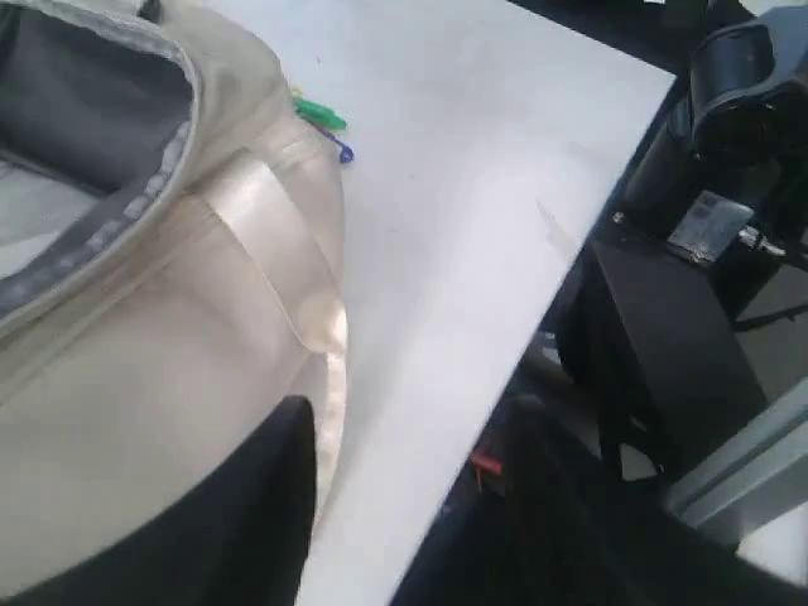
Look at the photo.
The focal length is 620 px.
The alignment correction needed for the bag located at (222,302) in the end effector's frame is 0.088 m to the left and 0.045 m down.
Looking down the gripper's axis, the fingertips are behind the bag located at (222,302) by 0.174 m.
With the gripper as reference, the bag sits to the left.
